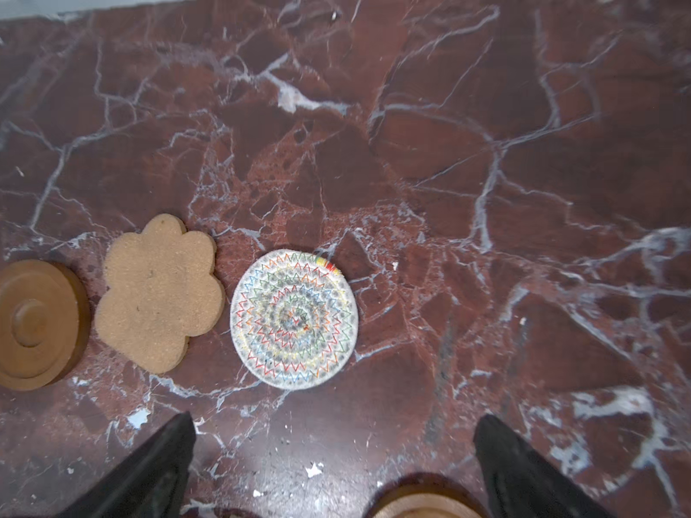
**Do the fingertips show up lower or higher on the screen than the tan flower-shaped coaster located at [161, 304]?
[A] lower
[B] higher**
A

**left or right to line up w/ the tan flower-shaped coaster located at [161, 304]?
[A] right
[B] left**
B

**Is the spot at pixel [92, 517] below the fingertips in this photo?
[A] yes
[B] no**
A

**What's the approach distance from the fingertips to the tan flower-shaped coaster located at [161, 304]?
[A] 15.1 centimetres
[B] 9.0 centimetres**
A

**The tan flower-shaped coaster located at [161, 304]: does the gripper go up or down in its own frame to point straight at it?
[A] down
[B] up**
A

